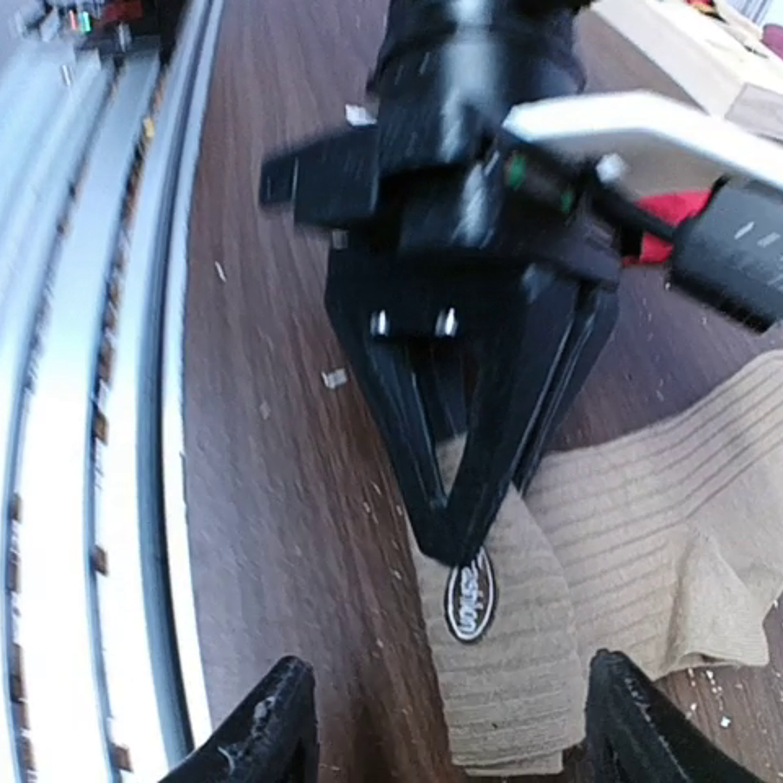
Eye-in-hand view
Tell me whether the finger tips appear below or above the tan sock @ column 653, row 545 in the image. In the image, the finger tips are below the tan sock @ column 653, row 545.
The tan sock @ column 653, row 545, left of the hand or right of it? That's right.
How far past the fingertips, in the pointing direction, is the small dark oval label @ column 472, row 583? Around 1.6 in to go.
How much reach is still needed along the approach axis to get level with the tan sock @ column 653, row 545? Around 2.9 in forward.
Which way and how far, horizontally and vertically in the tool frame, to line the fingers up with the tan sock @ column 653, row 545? The gripper should go 2.7 in right and 1.2 in down.
